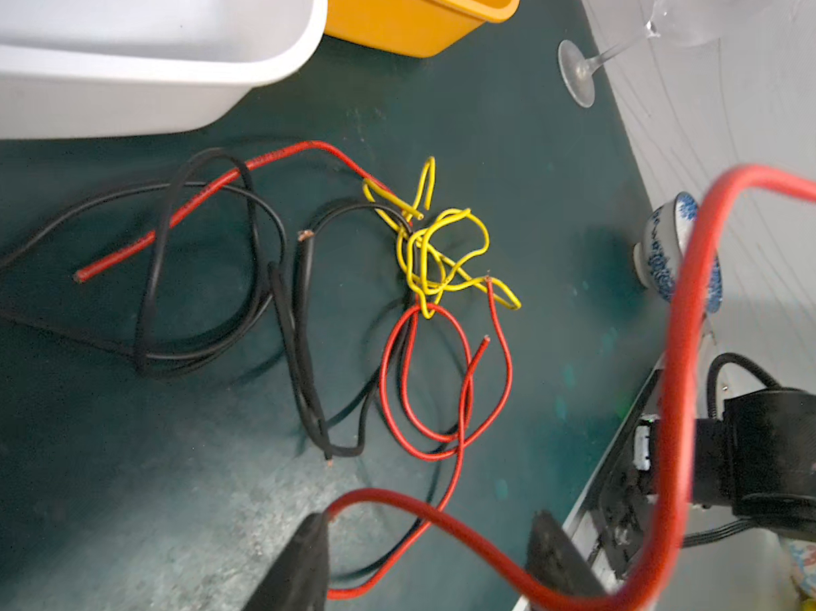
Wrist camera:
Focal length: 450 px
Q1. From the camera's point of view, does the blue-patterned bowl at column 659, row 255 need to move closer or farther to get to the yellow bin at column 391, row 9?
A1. closer

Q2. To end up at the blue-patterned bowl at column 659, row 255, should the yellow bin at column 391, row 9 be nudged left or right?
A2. right

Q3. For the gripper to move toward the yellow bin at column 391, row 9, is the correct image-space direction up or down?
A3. up

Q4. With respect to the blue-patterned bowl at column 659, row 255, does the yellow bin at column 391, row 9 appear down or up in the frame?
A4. up

